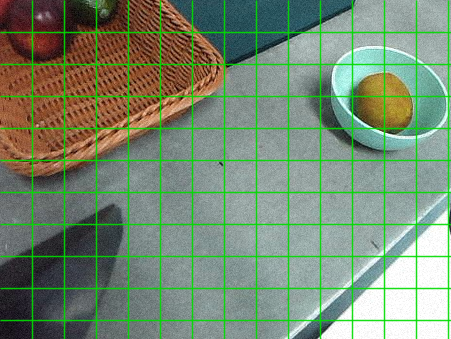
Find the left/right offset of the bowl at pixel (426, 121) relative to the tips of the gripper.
0.142 m right

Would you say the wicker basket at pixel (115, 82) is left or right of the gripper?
left

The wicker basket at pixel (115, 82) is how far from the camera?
0.447 m

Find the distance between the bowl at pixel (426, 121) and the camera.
0.459 m

